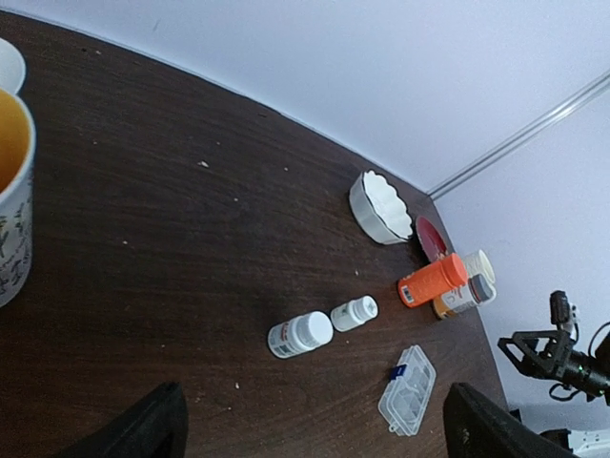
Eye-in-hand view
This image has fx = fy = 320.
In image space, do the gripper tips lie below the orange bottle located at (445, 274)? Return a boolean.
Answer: True
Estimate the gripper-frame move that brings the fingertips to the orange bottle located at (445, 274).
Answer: 19.5 cm to the right / 14.9 cm down / 33.1 cm forward
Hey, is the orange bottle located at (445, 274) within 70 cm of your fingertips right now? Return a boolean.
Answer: True
